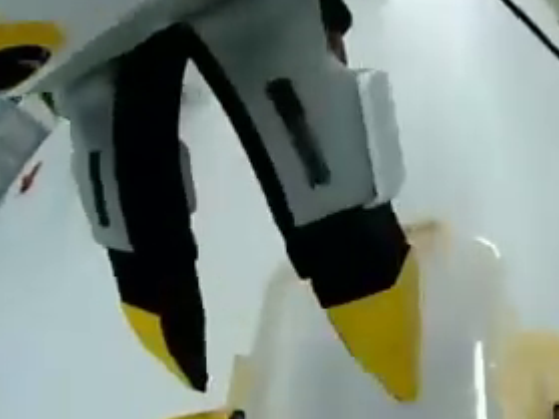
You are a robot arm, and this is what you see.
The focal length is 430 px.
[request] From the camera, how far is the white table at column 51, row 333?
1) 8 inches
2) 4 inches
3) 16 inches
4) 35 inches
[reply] 3)
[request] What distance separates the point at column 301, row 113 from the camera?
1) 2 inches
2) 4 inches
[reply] 2)
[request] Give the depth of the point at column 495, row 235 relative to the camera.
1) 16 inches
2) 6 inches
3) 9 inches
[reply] 3)
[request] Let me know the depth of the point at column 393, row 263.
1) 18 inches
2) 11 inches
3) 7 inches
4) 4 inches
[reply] 4)
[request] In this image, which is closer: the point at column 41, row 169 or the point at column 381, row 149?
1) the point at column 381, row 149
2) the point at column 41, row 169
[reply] 1)
